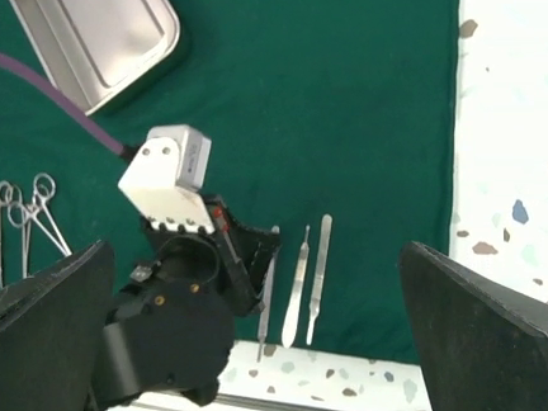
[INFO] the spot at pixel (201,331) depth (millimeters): 267
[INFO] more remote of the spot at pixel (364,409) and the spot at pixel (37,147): spot at pixel (37,147)
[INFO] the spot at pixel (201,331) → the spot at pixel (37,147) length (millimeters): 426
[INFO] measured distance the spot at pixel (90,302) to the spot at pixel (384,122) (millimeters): 390
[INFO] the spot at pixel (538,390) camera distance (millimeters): 78
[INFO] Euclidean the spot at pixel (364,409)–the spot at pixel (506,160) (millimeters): 267
